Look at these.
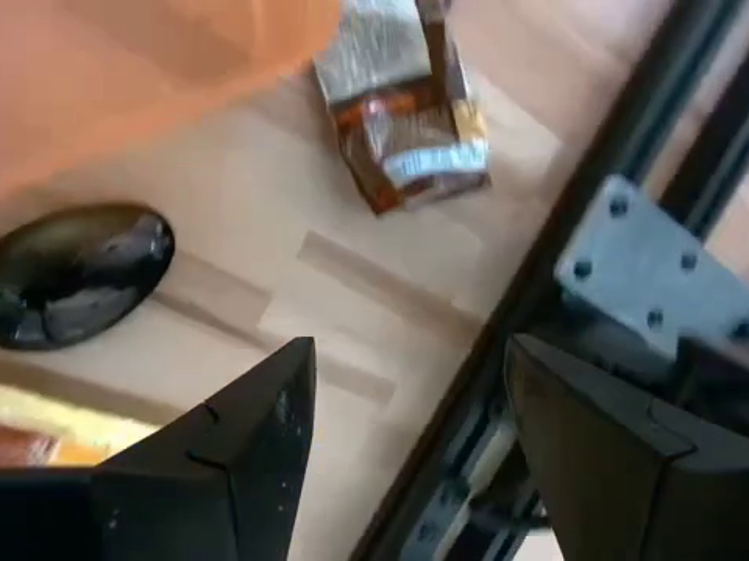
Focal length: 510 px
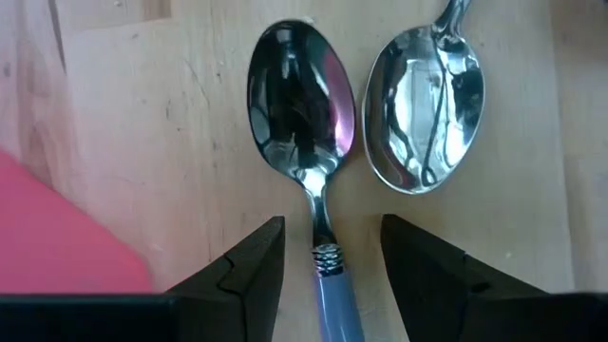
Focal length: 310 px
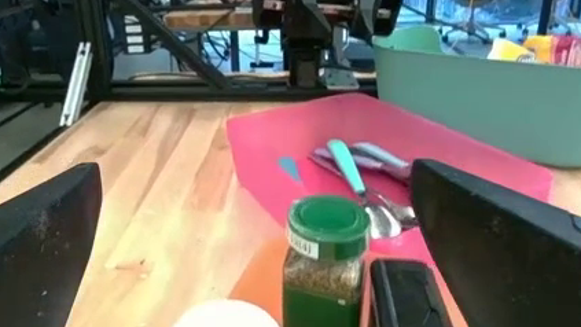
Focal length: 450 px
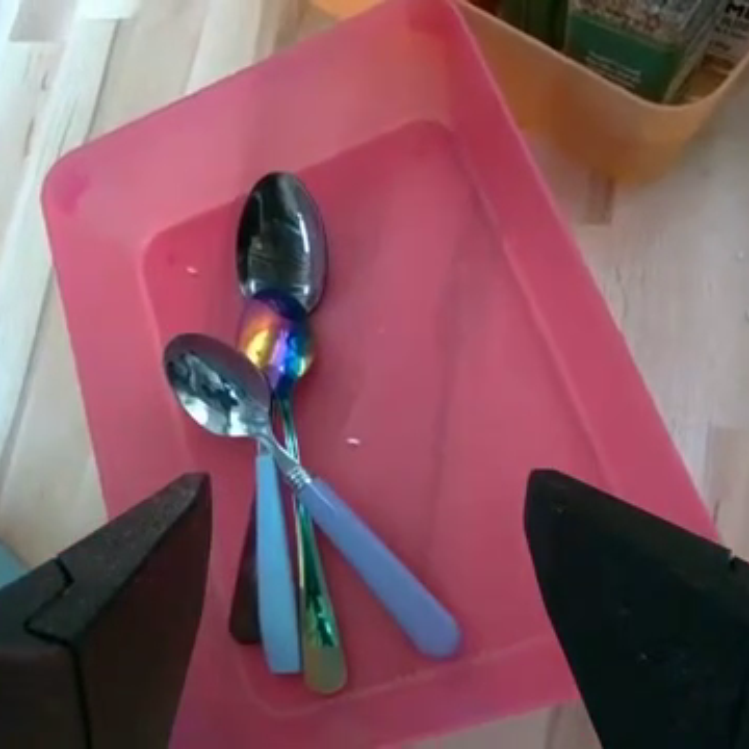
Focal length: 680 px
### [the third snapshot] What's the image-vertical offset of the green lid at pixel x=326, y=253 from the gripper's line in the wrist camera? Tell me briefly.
A correction of 0.087 metres down.

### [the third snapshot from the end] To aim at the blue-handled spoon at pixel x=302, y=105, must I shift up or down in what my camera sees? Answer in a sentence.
Shift up, then it points at the blue-handled spoon at pixel x=302, y=105.

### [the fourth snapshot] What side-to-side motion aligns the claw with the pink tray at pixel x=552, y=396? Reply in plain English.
0.090 metres right to line up with the pink tray at pixel x=552, y=396.

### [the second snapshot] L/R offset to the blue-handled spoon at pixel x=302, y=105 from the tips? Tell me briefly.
Maybe 0.011 metres left.

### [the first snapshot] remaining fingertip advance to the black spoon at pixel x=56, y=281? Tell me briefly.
0.057 metres from the fingertips.

